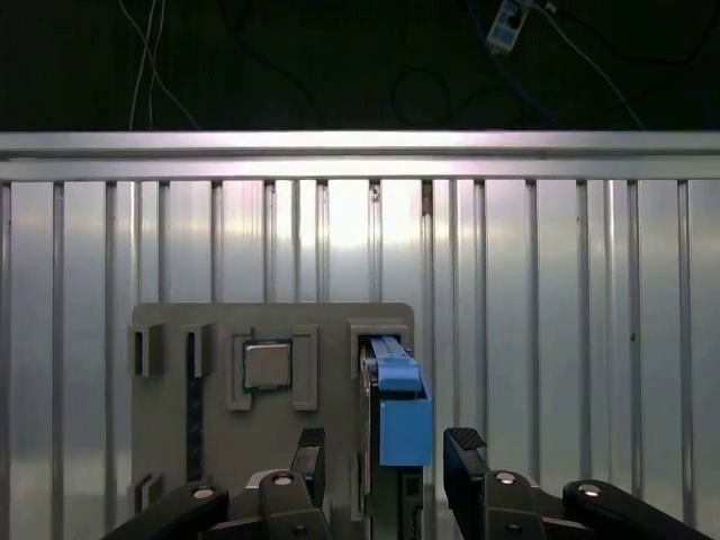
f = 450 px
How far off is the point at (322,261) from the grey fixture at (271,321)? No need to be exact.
about 0.06 m
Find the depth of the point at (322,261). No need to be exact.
about 0.34 m
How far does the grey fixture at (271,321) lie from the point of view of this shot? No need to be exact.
about 0.33 m
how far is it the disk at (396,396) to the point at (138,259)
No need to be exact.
about 0.25 m
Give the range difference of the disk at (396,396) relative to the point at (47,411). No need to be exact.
about -0.15 m
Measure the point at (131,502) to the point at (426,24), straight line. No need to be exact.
about 1.26 m
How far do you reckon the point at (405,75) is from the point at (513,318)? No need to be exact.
about 1.02 m
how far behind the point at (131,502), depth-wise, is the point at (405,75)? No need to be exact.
about 0.88 m
